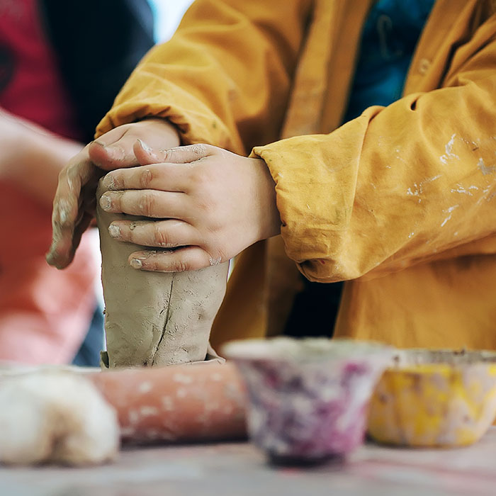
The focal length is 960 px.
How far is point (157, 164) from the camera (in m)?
0.795
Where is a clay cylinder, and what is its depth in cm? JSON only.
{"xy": [154, 306], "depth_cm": 80.5}
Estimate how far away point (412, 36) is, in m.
1.029
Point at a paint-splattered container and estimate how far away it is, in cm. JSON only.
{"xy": [308, 394], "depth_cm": 56.5}
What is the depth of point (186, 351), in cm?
83.1
